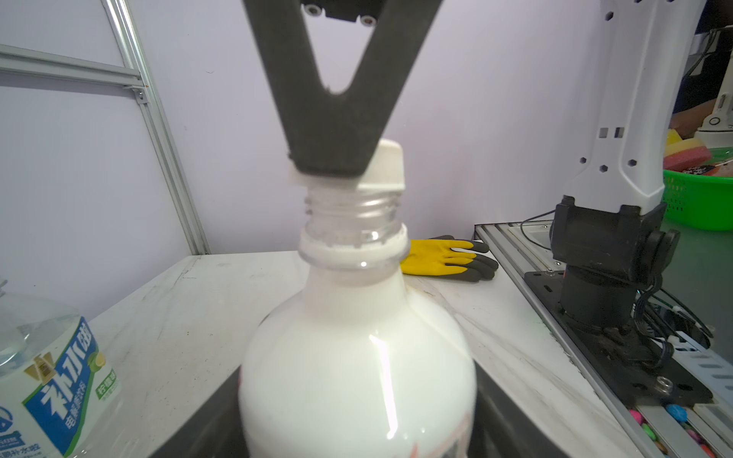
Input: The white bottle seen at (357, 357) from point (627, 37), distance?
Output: 11.9 inches or so.
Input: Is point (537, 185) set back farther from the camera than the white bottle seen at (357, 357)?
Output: yes
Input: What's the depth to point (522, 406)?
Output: 9.5 inches.
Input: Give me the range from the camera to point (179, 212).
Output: The depth is 26.2 inches.
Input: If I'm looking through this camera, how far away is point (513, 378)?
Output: That's 10.5 inches.
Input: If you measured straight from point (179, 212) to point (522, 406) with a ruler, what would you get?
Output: Best guess: 30.5 inches.
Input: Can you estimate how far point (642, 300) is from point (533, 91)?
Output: That's roughly 16.5 inches.
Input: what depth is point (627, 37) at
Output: Estimated at 7.9 inches.
